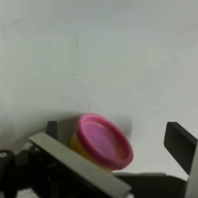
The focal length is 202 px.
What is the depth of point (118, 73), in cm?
18.1
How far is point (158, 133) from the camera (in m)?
0.194
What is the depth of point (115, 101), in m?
0.191
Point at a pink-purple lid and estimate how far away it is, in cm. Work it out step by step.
Pixel: (104, 141)
Edge pixels: (80, 117), (127, 165)
Span in pixels = √((127 - 80)² + (165 - 117)²) = 67 px
Actual span ≈ 5.4 cm
Distance = focal length × actual span / span in pixels = 202 × 5.4 / 67 = 16.3 cm
